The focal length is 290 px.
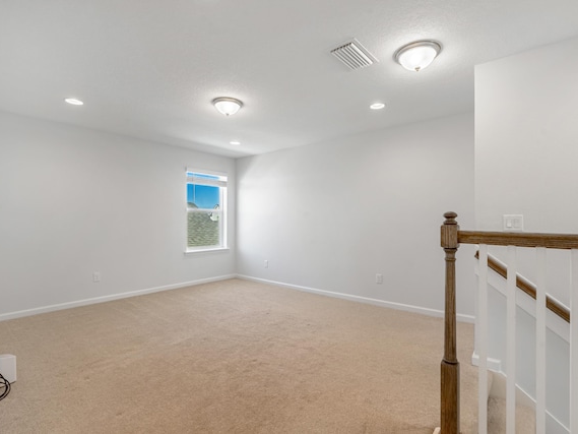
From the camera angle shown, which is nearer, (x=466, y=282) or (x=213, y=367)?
(x=213, y=367)

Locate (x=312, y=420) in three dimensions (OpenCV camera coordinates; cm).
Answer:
(14, 121, 175)

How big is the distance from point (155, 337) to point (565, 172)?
368 cm

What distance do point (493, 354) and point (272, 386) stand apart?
167cm

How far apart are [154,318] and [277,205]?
8.66 feet

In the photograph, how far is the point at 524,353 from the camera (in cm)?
200

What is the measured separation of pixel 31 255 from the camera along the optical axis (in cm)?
367

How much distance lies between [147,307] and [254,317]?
152 cm

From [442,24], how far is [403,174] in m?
2.17

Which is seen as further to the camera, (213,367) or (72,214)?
(72,214)

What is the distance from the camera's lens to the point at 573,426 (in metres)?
1.11

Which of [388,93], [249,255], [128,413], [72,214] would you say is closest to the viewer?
[128,413]

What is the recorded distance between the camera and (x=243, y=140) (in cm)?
468

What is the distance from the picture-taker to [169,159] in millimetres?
4944

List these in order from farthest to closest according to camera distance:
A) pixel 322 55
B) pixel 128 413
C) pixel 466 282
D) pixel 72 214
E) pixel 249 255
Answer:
pixel 249 255, pixel 72 214, pixel 466 282, pixel 322 55, pixel 128 413

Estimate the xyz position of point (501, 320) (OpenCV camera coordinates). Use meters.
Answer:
(1.56, 0.76, 2.12)

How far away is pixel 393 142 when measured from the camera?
3.93m

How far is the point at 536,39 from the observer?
1980 millimetres

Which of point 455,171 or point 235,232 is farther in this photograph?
point 235,232

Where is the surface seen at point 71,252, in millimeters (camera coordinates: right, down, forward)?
(-2885, 473, 3966)

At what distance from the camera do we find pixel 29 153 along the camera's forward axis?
12.0 feet

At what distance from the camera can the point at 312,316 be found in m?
3.58

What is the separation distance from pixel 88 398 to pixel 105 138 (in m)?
3.50
